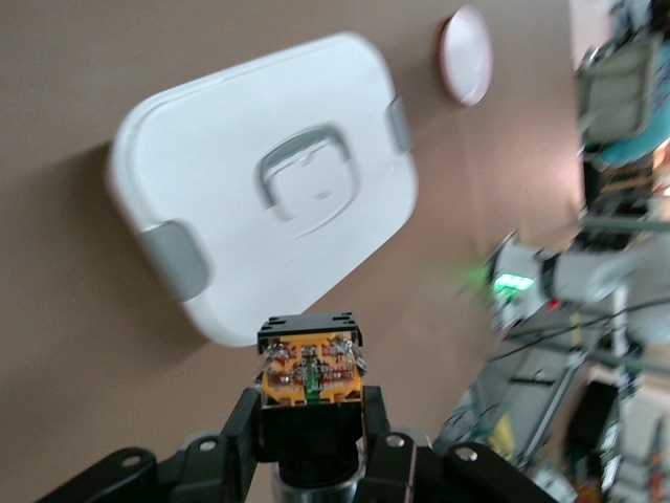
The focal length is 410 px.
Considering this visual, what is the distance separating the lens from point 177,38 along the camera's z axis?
0.460 meters

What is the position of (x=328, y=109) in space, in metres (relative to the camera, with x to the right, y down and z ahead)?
(-0.011, -0.156, 0.431)

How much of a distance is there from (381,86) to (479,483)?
0.471m

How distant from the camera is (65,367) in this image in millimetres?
411

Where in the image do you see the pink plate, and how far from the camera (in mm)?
(466,56), 852 mm

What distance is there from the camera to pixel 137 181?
30.2 centimetres

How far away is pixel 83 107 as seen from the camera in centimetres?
40.3

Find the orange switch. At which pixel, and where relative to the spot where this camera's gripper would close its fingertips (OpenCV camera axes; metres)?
(311, 370), offset (0.001, -0.024, -0.027)

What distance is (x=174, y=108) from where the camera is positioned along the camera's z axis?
31.6 centimetres

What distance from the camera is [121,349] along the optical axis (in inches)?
17.58

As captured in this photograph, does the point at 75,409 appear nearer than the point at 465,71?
Yes

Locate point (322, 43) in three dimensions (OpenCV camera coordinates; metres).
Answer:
(-0.016, -0.223, 0.423)

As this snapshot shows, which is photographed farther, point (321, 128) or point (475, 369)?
point (475, 369)

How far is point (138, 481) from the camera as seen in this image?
103 millimetres

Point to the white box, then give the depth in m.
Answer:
(263, 200), 0.380 m

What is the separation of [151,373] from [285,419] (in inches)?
15.82

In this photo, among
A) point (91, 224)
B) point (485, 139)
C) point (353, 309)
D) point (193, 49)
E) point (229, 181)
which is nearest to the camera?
point (229, 181)

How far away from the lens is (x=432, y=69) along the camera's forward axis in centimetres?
79.7

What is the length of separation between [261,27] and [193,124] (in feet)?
0.928

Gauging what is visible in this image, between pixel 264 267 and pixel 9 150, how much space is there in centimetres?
25.4
